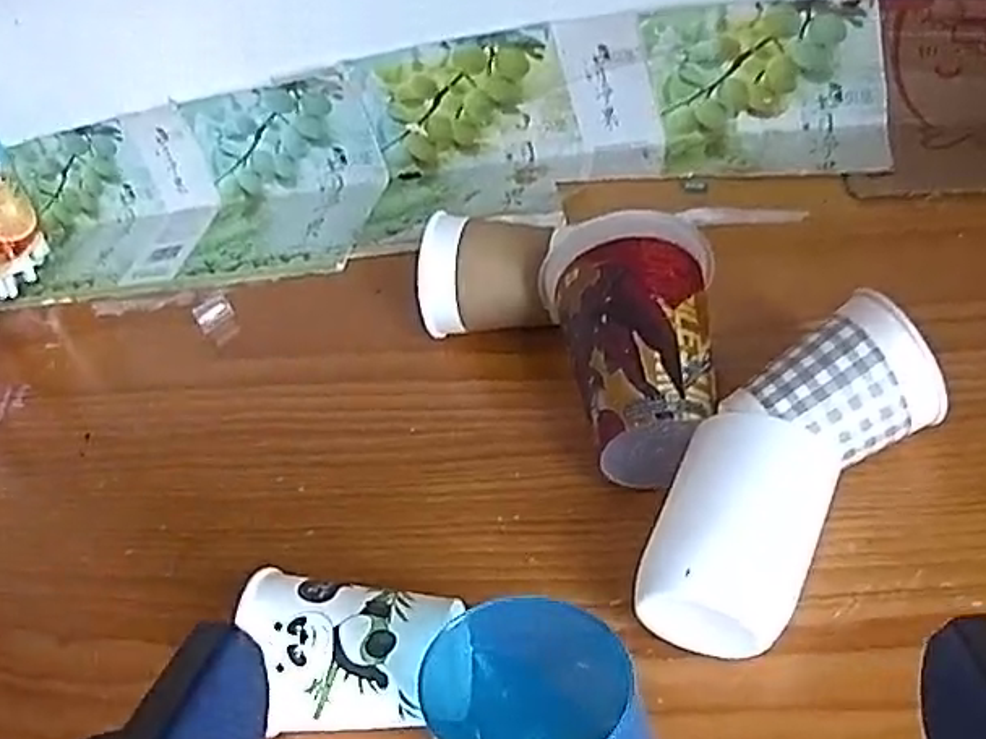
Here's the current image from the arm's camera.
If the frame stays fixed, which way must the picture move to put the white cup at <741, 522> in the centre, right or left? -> left
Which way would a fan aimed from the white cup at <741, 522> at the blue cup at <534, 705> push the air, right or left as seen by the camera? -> left
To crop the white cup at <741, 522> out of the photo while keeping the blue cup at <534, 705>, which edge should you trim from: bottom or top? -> top
